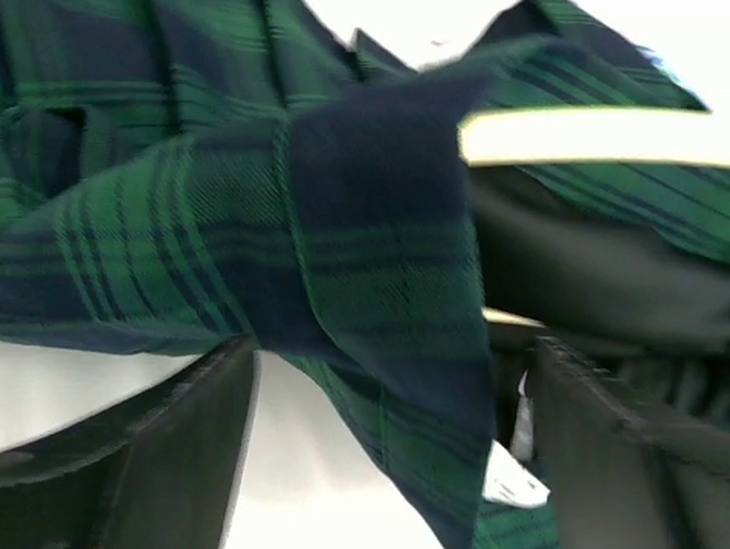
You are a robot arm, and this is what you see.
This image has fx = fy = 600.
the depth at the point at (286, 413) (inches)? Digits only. 11.7
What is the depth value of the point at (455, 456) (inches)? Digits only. 6.2
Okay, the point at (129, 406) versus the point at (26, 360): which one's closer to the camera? point at (129, 406)
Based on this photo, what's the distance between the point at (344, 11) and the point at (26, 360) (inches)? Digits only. 13.4
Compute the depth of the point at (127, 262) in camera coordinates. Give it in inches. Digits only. 6.0
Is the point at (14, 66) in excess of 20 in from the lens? Nope.
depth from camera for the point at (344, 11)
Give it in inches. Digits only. 17.9
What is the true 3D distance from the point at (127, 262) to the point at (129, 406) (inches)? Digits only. 2.3
